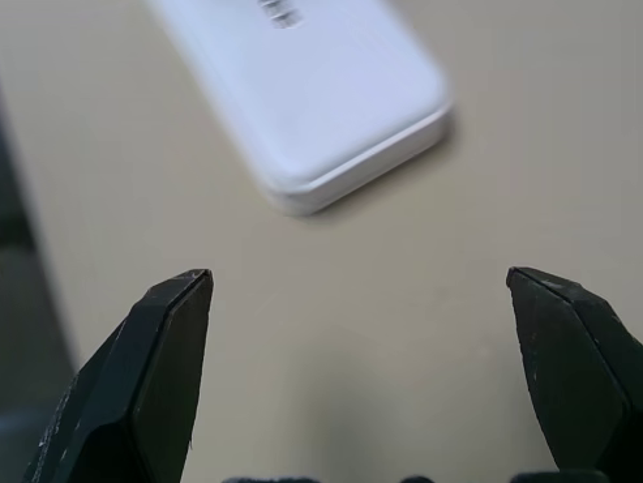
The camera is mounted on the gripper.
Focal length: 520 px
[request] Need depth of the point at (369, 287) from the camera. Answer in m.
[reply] Approx. 0.202 m
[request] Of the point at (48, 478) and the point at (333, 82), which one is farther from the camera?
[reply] The point at (333, 82)
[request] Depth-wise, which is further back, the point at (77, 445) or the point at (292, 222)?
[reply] The point at (292, 222)
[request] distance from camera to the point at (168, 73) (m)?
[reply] Approx. 0.245 m
